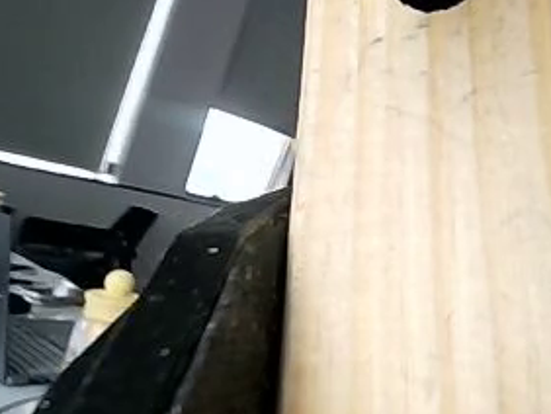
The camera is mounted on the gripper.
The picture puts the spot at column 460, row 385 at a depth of 69 mm.
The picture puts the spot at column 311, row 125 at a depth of 85 mm.
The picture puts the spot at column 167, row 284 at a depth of 68 mm.
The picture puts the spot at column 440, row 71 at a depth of 80 mm.
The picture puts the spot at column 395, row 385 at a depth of 71 mm.
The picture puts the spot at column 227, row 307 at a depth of 65 mm.
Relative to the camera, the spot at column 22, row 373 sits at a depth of 980 mm.
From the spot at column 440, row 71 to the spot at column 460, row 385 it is 42 mm.
